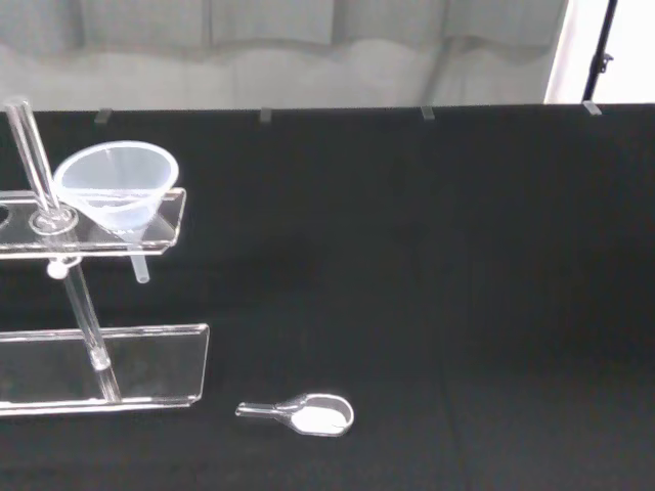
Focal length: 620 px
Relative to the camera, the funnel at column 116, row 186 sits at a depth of 20.0 in.
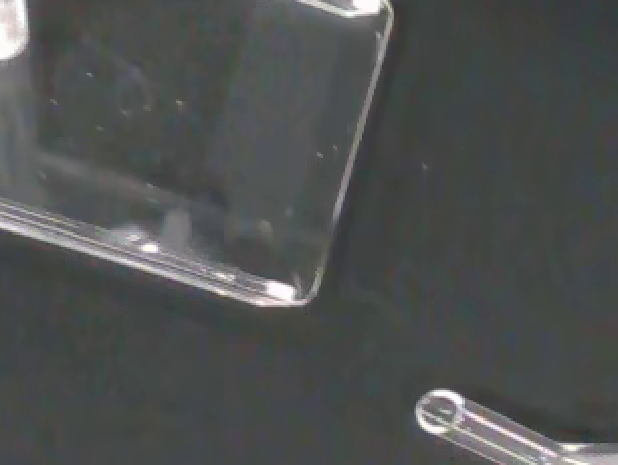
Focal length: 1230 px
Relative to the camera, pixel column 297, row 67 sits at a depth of 13.5 in.
